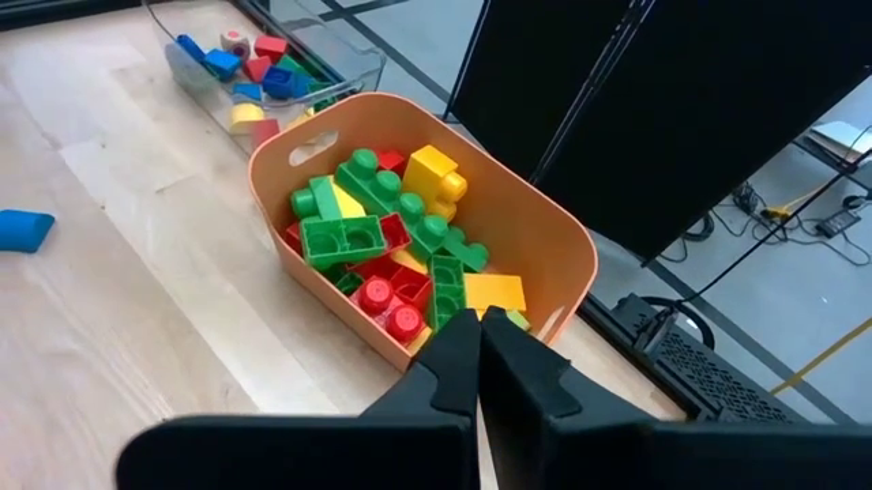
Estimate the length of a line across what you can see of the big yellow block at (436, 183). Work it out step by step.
Physical span ≈ 6.2 cm
Opposite edges: (407, 162), (458, 200)
Span in pixels = √((458 − 407)² + (200 − 162)²) = 64 px
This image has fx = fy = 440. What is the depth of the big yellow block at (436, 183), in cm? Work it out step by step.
Distance from the camera = focal length × physical span / span in pixels = 440 × 6.2 / 64 = 42.6 cm
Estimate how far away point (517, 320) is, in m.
0.41
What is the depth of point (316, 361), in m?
0.39
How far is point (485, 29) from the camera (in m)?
1.58
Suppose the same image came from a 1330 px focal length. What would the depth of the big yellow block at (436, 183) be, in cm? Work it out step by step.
Distance from the camera = focal length × physical span / span in pixels = 1330 × 6.2 / 64 = 128.8 cm
